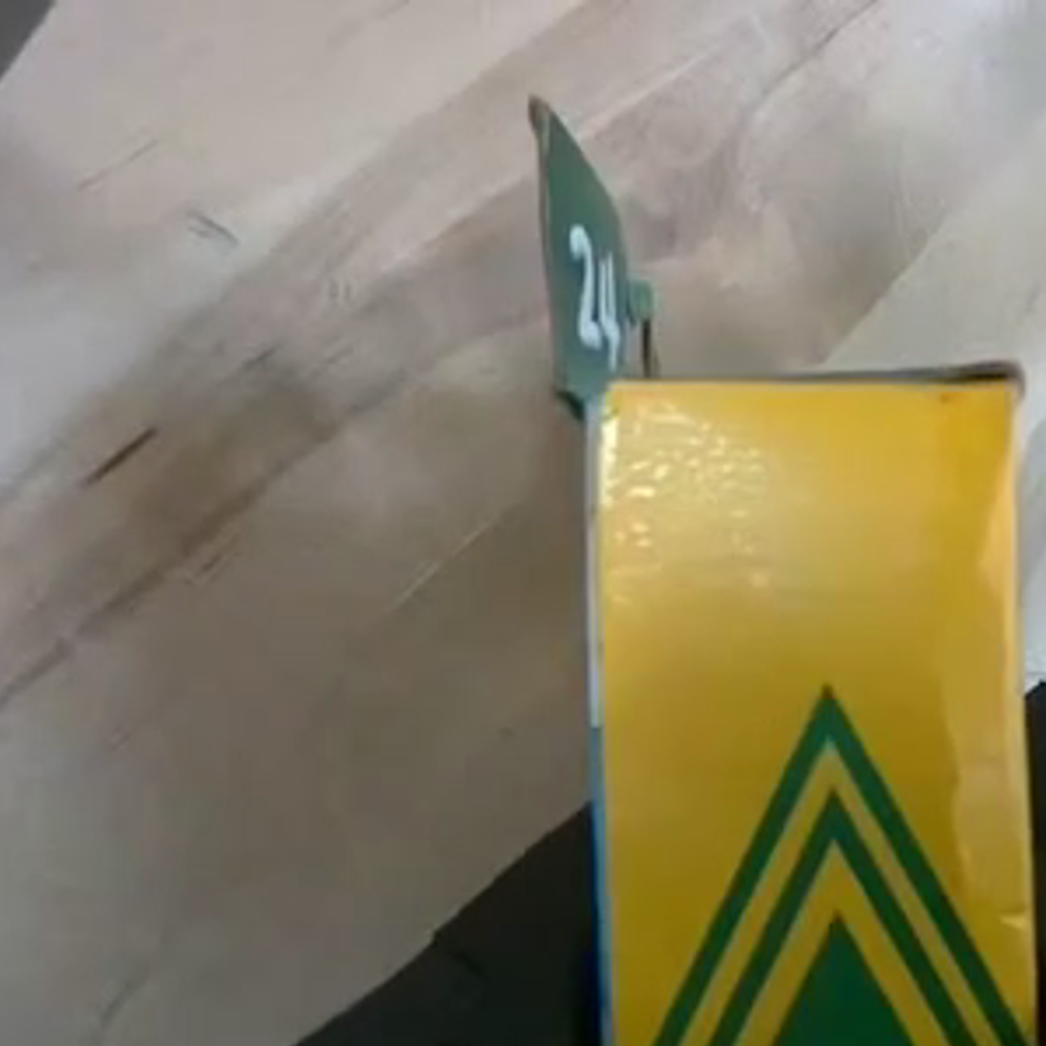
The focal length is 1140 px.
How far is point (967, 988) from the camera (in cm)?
6.6
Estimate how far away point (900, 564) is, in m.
0.067
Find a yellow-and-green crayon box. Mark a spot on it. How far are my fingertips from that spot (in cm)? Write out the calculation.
Where the fingertips would meet: pixel (776, 838), depth ≈ 11.0 cm
Yellow-and-green crayon box: pixel (806, 529), depth ≈ 6.7 cm
Forward = object depth − fingertip depth = 6.7 − 11.0 = -4.3 cm
Right of the fingertips ≈ -0.2 cm
Down from the fingertips ≈ -2.5 cm
Total distance = √(forward² + right² + down²) = √((-4.3)² + (-0.2)² + (-2.5)²) = 5.0 cm
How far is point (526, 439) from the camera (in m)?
0.117
